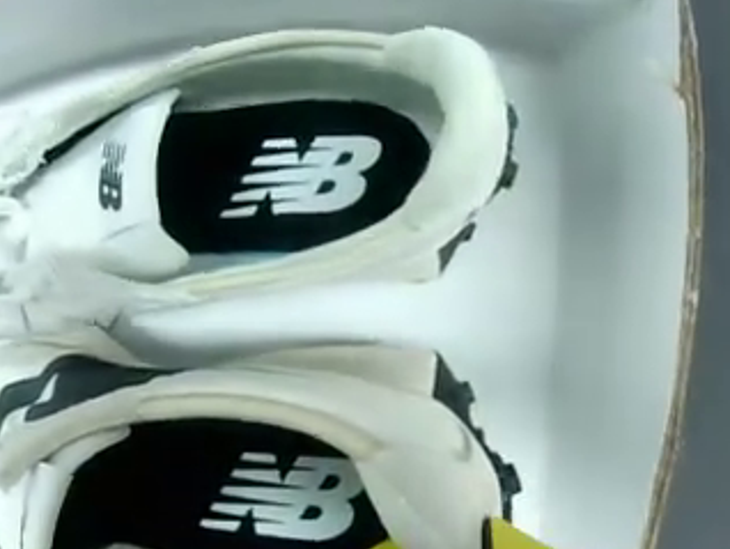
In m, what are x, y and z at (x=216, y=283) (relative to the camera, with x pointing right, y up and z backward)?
(-0.044, -0.002, -0.139)

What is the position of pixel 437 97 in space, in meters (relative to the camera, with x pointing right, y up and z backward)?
(0.017, 0.047, -0.121)

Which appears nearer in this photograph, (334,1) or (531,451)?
(334,1)

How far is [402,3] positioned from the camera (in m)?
0.17

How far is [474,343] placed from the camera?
217mm

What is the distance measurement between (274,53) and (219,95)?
32mm

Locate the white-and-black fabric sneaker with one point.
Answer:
[244, 499]

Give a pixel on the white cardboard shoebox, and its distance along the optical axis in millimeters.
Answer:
(581,267), 187 millimeters

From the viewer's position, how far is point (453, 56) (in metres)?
0.12

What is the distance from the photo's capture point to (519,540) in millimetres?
89

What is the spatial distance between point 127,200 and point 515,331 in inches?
6.75

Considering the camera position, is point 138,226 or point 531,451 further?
point 531,451

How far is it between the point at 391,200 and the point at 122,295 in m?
0.09

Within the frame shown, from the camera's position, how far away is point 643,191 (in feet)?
0.45

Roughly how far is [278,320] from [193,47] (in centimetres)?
14.3

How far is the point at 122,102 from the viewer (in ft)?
0.41

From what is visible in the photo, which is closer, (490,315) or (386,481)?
(386,481)

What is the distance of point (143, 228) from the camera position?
0.403 ft

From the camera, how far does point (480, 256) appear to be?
0.21 m
